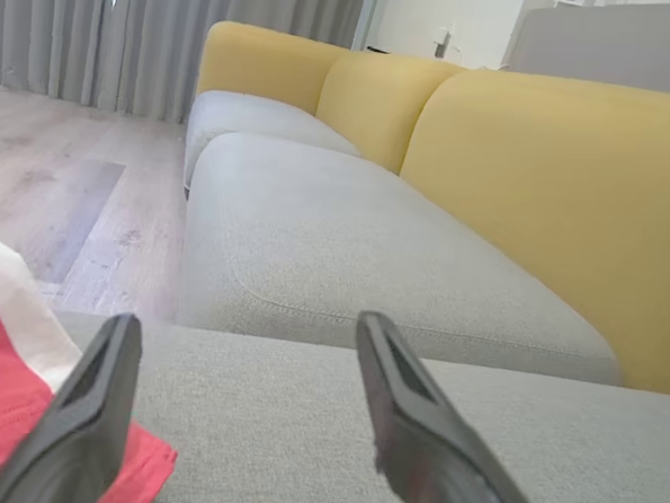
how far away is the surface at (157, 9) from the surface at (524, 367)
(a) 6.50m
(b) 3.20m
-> b
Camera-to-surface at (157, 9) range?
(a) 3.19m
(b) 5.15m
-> a
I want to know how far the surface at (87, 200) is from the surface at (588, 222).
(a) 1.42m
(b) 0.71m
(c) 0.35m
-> a
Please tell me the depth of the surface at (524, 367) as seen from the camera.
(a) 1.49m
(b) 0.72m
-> b
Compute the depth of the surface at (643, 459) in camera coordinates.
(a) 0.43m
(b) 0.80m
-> a
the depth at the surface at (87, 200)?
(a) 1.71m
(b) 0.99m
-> a
